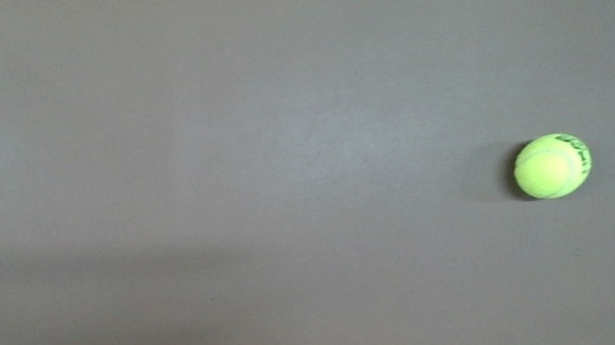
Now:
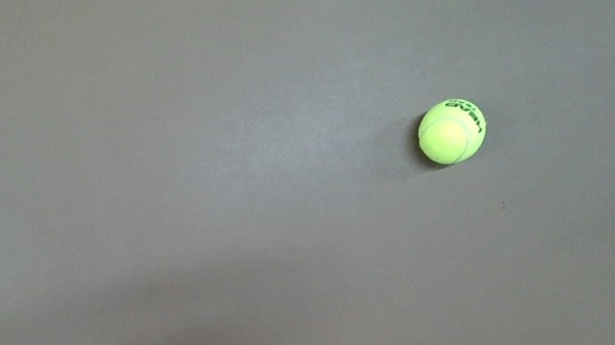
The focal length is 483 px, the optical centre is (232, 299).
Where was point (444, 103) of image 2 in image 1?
[554, 136]
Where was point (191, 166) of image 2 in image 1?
[282, 135]
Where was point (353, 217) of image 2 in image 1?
[427, 227]
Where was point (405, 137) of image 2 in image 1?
[502, 160]
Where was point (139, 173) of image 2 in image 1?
[228, 128]
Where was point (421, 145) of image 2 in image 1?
[516, 173]
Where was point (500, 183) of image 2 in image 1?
[581, 230]
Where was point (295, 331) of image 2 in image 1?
[337, 325]
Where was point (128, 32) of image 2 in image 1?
out of view
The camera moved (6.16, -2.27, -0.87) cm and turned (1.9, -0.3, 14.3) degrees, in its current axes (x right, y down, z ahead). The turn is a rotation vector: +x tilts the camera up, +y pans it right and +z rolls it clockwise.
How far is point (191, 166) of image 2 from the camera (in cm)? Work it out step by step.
In image 1: (282, 135)
Lens distortion: small
Without the rotation = (282, 135) rotated by (-1.9, 0.3, -14.3) degrees = (244, 145)
Parallax in x = 244 − 191 = 53 px
Pixels from centre = 244 − 232 = 12 px
Depth = (focal length × move right − pixels from centre × move ahead) ÷ parallax = (483 × 6.16 − 12 × (-0.87)) ÷ 53 = (2975.28 − (-10.44)) ÷ 53 = 2985.72 ÷ 53 = 56.3 cm
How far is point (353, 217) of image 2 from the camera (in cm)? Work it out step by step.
In image 1: (427, 227)
Lens distortion: small
Without the rotation = (427, 227) rotated by (-1.9, 0.3, -14.3) degrees = (407, 197)
Parallax in x = 407 − 353 = 54 px
Pixels from centre = 407 − 232 = 175 px
Depth = (focal length × move right − pixels from centre × move ahead) ÷ parallax = (483 × 6.16 − 175 × (-0.87)) ÷ 54 = (2975.28 − (-152.25)) ÷ 54 = 3127.53 ÷ 54 = 57.9 cm
